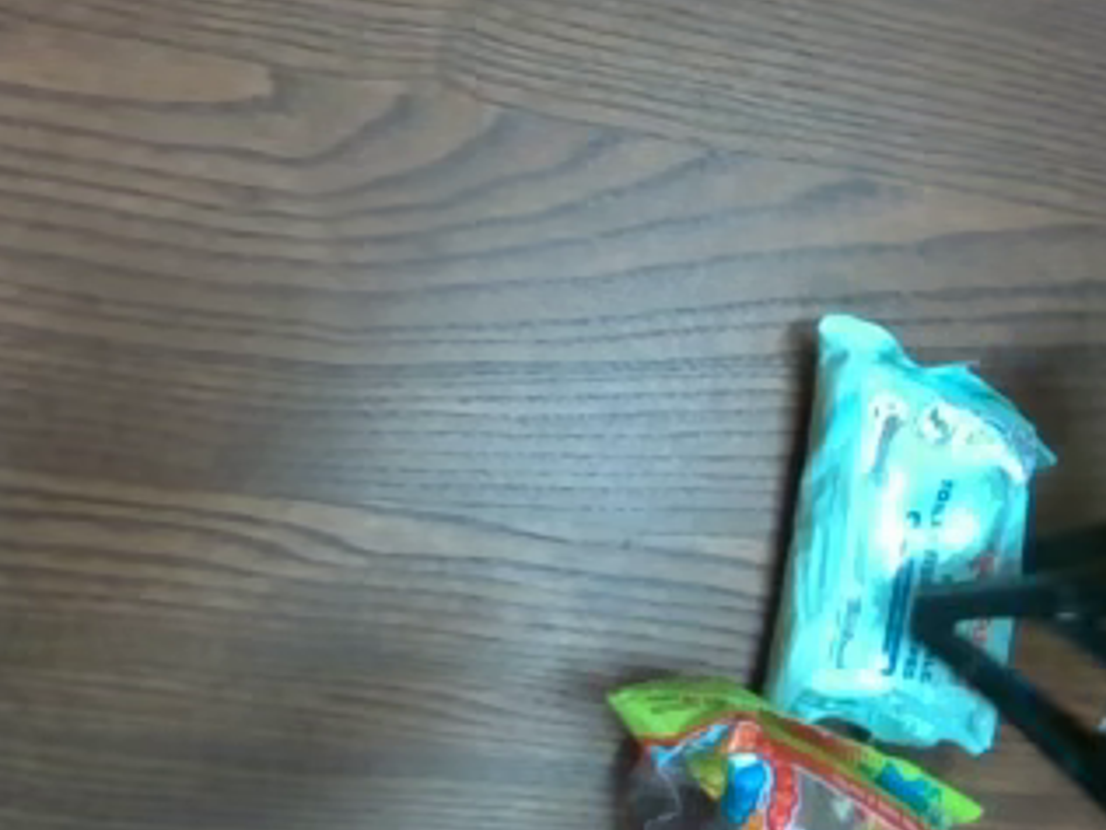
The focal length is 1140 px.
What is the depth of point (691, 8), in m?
0.346
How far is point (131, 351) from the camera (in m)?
0.320
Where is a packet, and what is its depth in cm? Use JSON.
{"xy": [925, 450], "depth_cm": 33.6}
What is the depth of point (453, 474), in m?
0.340
